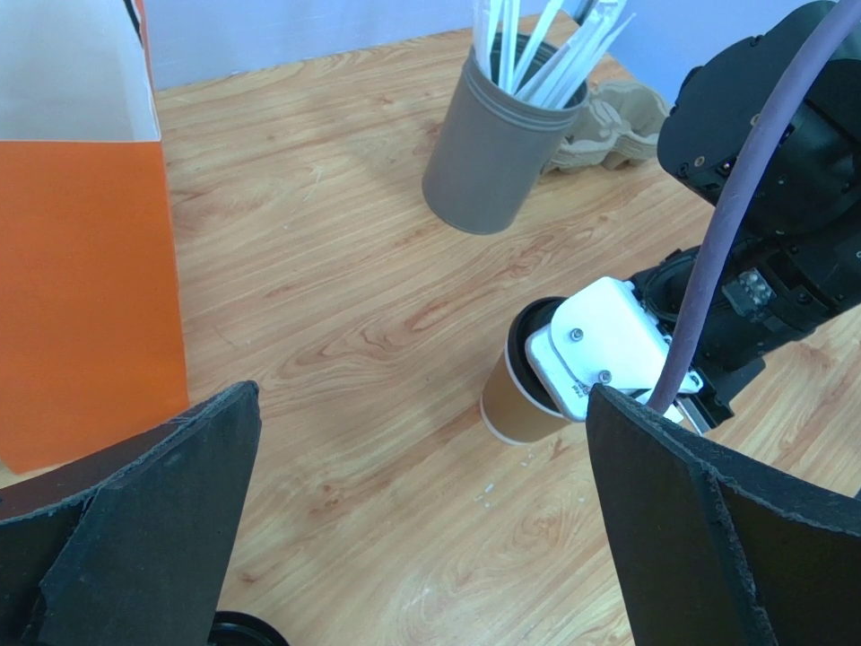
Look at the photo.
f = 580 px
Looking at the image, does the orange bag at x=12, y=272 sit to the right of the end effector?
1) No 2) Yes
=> 1)
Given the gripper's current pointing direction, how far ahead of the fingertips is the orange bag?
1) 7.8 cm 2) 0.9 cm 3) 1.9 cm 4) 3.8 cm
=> 1)
